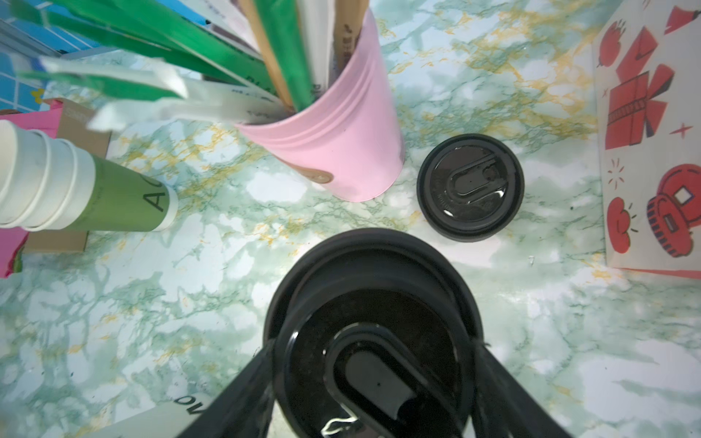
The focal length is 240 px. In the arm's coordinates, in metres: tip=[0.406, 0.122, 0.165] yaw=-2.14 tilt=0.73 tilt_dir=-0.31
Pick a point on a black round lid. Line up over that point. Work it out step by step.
Black round lid: at (471, 174)
Spot straight below the gripper: (365, 353)
Error right in the picture ≈ 0.064 m
Error up in the picture ≈ 0.105 m
Picture right, in the arm's axes = (cos(yaw), sin(yaw)) = (cos(-2.14), sin(-2.14)) = (-0.539, -0.842)
Picture up, in the arm's axes = (-sin(yaw), cos(yaw)) = (0.842, -0.539)
Move = error right × picture right + error up × picture up = 0.064 × (-0.539, -0.842) + 0.105 × (0.842, -0.539) = (0.054, -0.110) m
Goal = tip + move = (0.406, 0.122) + (0.054, -0.110) = (0.460, 0.012) m
Distance to move = √(0.054² + (-0.110)²) = 0.123 m
Lined up before moving (within 0.02 m)? 0.123 ≥ 0.02, so no
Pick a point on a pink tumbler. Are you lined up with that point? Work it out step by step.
Pink tumbler: at (339, 142)
Spot straight below the gripper: (365, 353)
Error right in the picture ≈ -0.025 m
Error up in the picture ≈ 0.105 m
Picture right, in the arm's axes = (cos(yaw), sin(yaw)) = (cos(-2.14), sin(-2.14)) = (-0.539, -0.842)
Picture up, in the arm's axes = (-sin(yaw), cos(yaw)) = (0.842, -0.539)
Move = error right × picture right + error up × picture up = -0.025 × (-0.539, -0.842) + 0.105 × (0.842, -0.539) = (0.102, -0.036) m
Goal = tip + move = (0.406, 0.122) + (0.102, -0.036) = (0.508, 0.086) m
Distance to move = √(0.102² + (-0.036)²) = 0.108 m
Lined up (within 0.02 m)? 0.108 ≥ 0.02, so no
